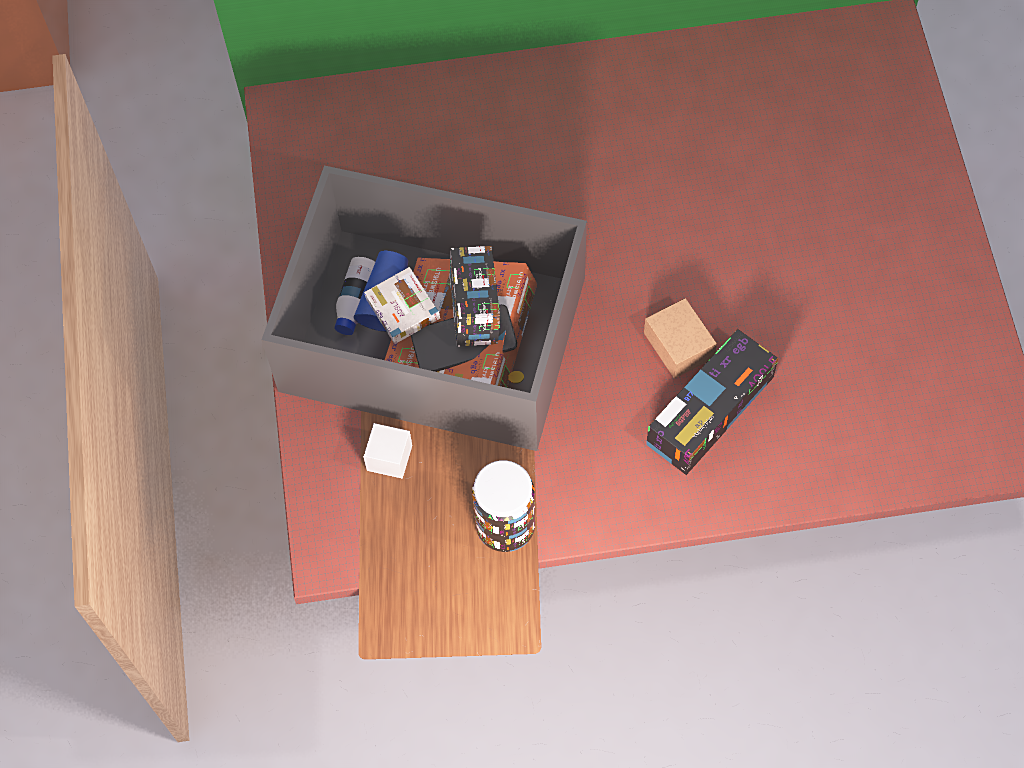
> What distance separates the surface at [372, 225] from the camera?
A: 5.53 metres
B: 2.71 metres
B: 2.71 metres
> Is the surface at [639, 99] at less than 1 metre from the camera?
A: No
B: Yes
A: No
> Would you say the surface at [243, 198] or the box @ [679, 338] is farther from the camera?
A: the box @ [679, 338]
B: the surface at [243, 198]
B: the surface at [243, 198]
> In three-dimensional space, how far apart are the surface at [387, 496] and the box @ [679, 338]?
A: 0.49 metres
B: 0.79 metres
A: 0.49 metres
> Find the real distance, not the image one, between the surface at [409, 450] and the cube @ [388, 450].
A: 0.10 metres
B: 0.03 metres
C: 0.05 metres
C: 0.05 metres
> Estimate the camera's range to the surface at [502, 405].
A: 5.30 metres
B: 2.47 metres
B: 2.47 metres
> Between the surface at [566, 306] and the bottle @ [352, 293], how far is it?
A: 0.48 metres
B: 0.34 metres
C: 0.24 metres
B: 0.34 metres
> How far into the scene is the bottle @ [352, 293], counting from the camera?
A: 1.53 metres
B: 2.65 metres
B: 2.65 metres
